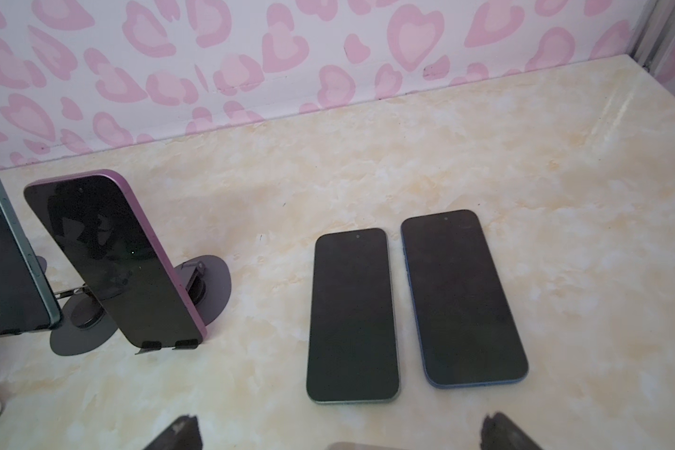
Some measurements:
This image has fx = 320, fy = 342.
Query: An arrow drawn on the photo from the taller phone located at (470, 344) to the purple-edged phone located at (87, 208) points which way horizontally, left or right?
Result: Left.
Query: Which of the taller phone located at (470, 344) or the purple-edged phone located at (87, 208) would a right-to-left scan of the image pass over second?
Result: The purple-edged phone.
